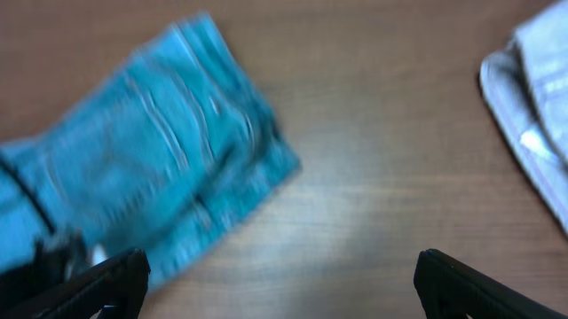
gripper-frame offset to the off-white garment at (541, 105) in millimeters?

right 217mm, up 12mm, forward 166mm

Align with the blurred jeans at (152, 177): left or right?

left

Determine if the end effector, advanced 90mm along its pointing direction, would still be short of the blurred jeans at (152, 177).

yes

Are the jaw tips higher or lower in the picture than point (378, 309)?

higher

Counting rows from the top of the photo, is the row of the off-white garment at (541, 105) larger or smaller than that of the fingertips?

smaller

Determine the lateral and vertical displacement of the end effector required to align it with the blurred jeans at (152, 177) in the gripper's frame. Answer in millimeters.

left 134mm, down 69mm

